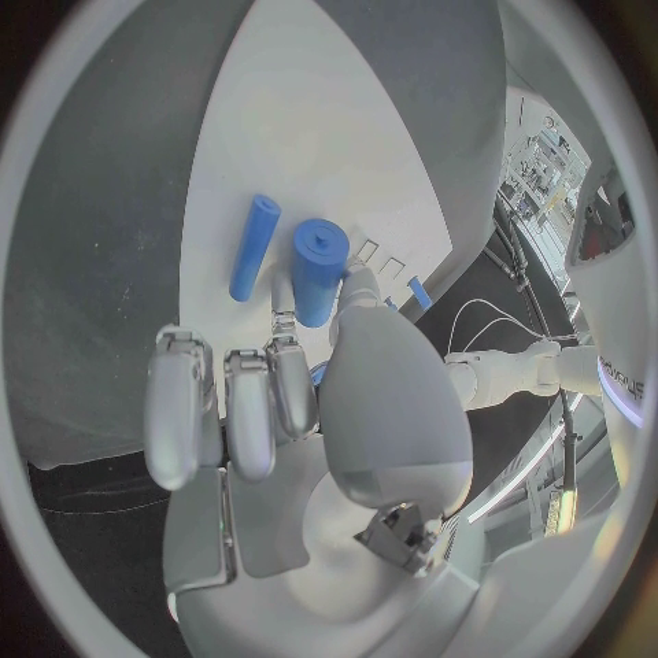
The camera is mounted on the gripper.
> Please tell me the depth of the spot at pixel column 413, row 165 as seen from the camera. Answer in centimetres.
Roughly 11.1 cm.
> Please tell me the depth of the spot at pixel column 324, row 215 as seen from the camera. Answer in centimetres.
Roughly 11.1 cm.
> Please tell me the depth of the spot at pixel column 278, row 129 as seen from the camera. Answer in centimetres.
Roughly 6.3 cm.
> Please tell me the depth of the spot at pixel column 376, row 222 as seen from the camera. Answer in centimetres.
Roughly 13.9 cm.
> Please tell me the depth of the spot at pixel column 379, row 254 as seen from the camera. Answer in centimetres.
Roughly 14.8 cm.
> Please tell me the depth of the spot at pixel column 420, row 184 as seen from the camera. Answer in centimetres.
Roughly 12.9 cm.
